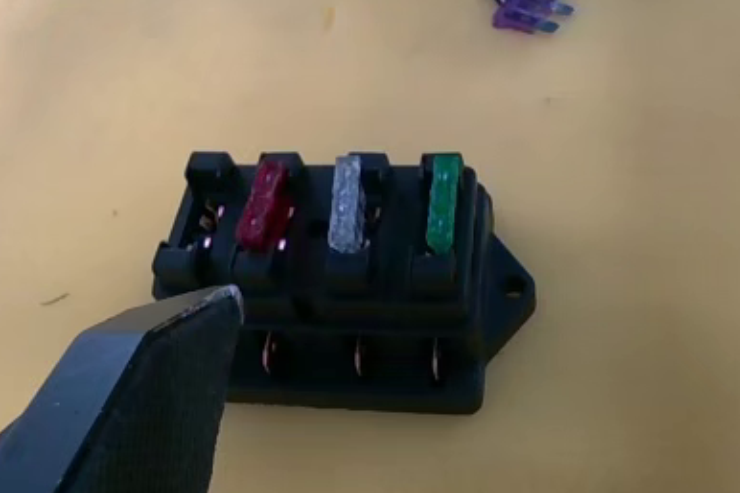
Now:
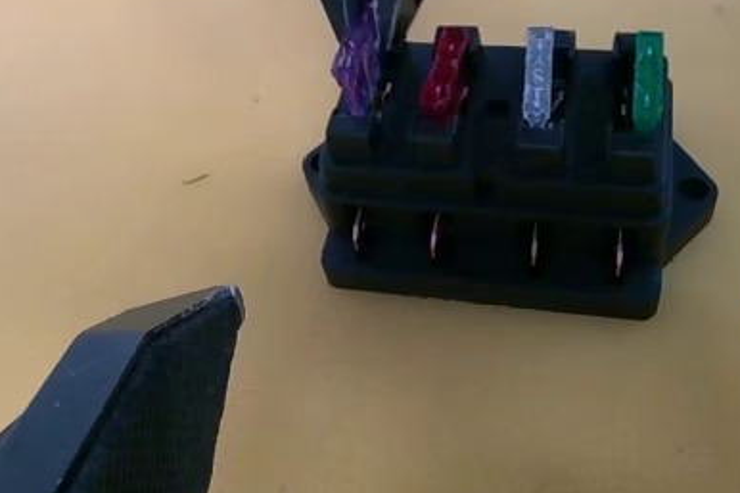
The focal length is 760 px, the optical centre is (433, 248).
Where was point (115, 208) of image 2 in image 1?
out of view
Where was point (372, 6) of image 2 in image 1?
moved
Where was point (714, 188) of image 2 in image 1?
[531, 283]
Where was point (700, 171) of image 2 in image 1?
[519, 267]
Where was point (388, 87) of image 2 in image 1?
[220, 210]
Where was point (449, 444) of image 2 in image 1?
out of view
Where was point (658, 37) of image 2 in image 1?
[455, 158]
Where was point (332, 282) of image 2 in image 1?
hidden
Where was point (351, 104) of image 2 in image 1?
[175, 238]
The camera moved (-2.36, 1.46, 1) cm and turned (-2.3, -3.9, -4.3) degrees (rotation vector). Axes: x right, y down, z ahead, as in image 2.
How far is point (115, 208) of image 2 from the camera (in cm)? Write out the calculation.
In image 1: out of view, so can't triangulate
Depth by eye ≈ 17.1 cm
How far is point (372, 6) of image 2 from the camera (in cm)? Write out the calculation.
In image 1: it moved, so can't triangulate
Depth by eye ≈ 13.3 cm
